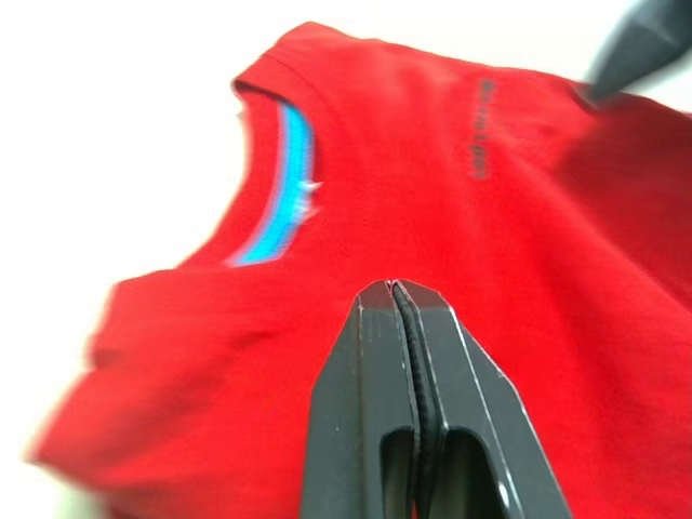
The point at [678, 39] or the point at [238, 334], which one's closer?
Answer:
The point at [238, 334] is closest.
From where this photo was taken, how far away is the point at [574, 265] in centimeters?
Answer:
It's 13.4 centimetres away.
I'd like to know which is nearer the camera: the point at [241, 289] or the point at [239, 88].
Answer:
The point at [241, 289] sits closer.
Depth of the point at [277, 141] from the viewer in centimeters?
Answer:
Estimated at 17.5 centimetres.
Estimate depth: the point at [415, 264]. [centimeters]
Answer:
Estimated at 14.0 centimetres.
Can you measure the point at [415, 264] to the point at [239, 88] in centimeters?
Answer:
Around 12.2 centimetres.
